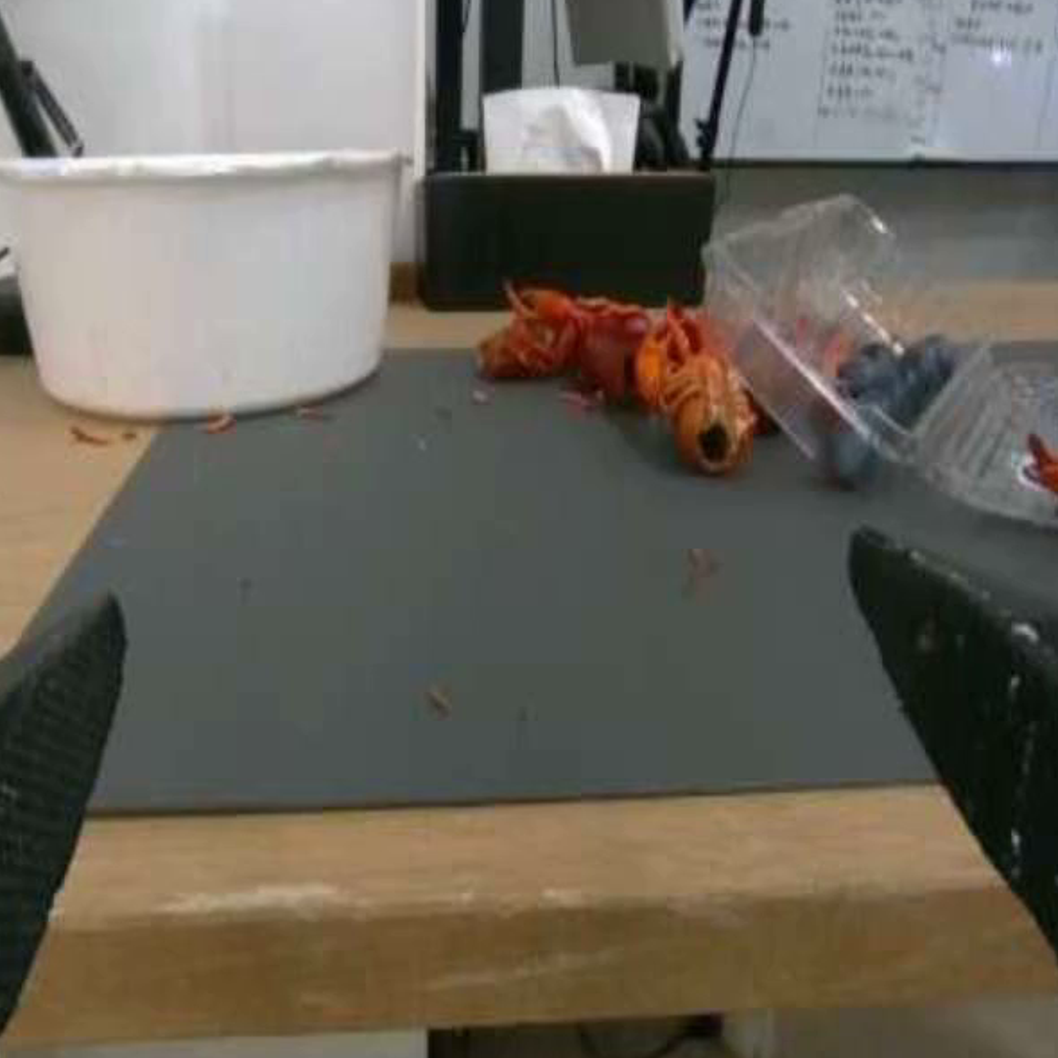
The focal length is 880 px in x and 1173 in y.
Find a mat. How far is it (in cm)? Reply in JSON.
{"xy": [409, 578], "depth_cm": 27.3}
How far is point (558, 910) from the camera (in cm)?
16.2
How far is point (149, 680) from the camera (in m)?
0.226
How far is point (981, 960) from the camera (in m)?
0.166
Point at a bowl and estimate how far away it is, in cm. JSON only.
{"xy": [196, 277], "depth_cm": 39.1}
